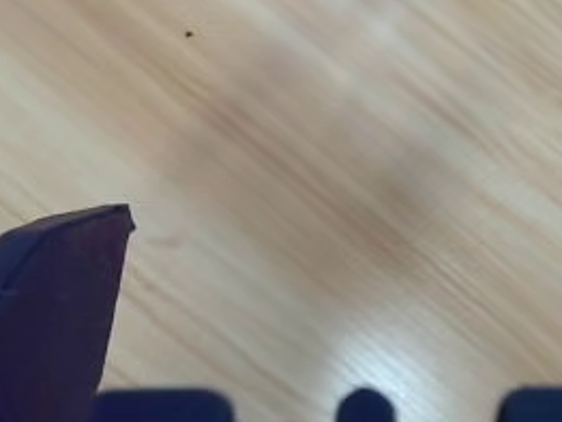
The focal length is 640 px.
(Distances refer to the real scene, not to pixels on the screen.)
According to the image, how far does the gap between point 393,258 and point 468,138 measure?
64 mm

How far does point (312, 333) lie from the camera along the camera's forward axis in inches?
10.80

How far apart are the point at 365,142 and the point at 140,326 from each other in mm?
126

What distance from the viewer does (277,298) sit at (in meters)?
0.277

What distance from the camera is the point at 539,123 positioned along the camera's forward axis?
0.919 feet

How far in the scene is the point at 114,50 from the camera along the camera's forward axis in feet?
0.959

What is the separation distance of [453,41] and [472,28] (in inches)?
0.43

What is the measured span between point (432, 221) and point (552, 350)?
7.8cm

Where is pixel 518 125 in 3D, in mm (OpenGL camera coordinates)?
(107, 39, -280)

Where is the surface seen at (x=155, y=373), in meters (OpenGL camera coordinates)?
(-0.053, -0.069, -0.276)

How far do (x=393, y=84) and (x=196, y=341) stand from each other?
0.143 m

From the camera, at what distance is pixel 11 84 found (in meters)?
0.293

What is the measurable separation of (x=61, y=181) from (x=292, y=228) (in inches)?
3.95

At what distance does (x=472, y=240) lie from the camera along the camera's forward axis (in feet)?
0.904

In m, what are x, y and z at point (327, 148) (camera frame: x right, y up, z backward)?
(0.021, 0.028, -0.283)

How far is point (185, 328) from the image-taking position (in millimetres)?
277

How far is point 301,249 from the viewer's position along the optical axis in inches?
10.97

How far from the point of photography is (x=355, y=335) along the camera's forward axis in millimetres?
273
